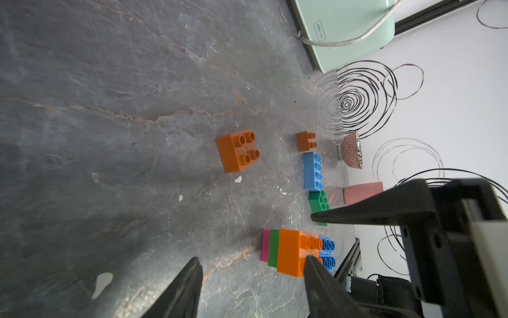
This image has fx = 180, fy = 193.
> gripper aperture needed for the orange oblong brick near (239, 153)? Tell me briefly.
Somewhere near 1.4 inches.
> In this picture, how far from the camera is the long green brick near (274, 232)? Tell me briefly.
I'd say 6.7 inches.
